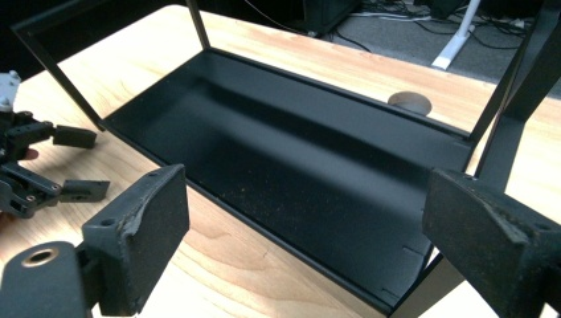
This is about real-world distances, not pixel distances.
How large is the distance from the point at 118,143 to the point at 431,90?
35.0 cm

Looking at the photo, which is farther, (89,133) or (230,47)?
(230,47)

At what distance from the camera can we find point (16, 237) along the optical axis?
25.0cm

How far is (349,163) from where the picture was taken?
10.03 inches

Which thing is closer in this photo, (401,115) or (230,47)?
(401,115)

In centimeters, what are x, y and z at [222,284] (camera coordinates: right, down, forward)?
(-4.1, 9.0, 20.5)

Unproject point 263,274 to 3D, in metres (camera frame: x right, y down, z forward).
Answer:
(-0.012, 0.084, 0.207)

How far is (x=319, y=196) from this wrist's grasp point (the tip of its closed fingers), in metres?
0.128

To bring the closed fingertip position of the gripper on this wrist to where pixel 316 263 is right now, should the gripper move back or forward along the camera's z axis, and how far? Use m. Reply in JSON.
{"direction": "forward", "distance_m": 0.087}

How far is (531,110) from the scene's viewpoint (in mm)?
113

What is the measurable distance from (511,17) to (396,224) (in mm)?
1960

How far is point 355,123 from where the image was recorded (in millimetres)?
285

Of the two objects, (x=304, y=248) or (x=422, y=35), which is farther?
(x=422, y=35)

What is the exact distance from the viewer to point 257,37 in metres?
0.439

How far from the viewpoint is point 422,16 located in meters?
1.749

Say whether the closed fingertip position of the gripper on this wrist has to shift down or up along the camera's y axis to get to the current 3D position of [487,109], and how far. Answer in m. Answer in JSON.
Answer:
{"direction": "up", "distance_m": 0.048}

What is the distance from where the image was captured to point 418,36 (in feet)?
5.288

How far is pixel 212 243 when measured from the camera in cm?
22.6

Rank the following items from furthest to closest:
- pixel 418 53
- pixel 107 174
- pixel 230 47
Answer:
pixel 418 53 > pixel 230 47 > pixel 107 174

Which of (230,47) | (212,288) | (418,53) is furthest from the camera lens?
(418,53)

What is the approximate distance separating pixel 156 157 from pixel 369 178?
20.1cm

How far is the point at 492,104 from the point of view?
23.4 cm

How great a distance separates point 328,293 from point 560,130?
26.5cm

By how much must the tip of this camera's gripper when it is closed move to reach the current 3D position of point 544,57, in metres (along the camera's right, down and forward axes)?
(0.086, -0.043, -0.010)

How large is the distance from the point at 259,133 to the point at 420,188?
0.154 metres

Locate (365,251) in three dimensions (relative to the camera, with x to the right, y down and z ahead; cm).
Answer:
(6.1, 6.5, 20.3)

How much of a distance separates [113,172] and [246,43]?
0.872ft
